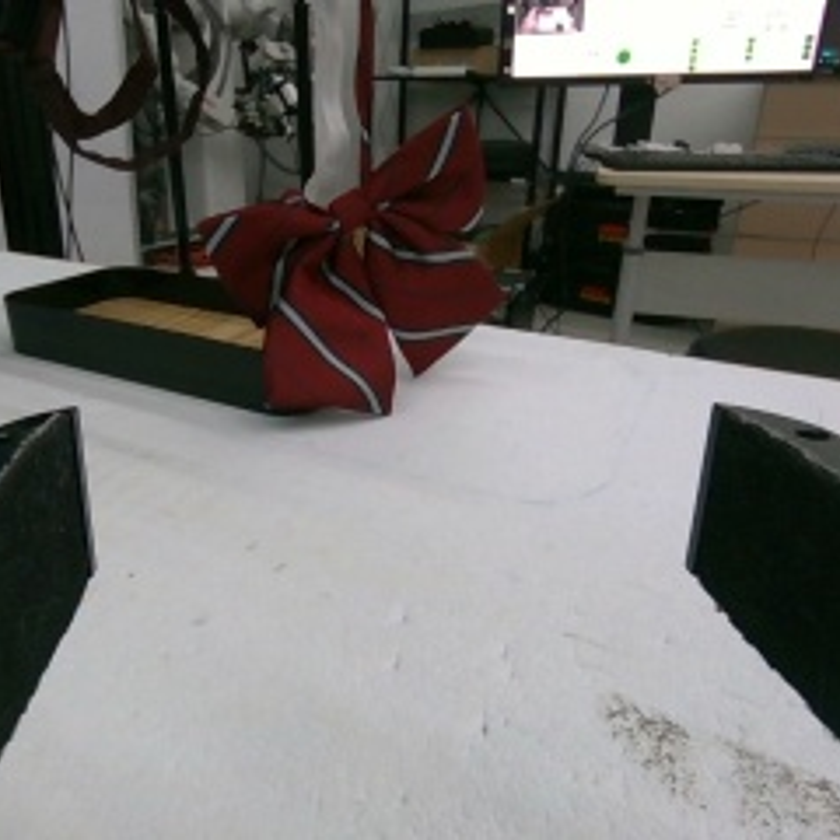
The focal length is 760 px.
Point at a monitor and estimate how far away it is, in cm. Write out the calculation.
Position in the image: (582, 40)
Edges: (512, 40), (817, 40)
Size in the image = 817 − 512 = 305 px
Physical size ≈ 56.7 cm
Depth = focal length × physical size / size in the image = 760 × 56.7 / 305 = 141.3 cm
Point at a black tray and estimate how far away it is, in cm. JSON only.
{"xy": [204, 369], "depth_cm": 35.0}
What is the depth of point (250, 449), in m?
0.308
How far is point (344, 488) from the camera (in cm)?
27.8
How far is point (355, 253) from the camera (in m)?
0.338
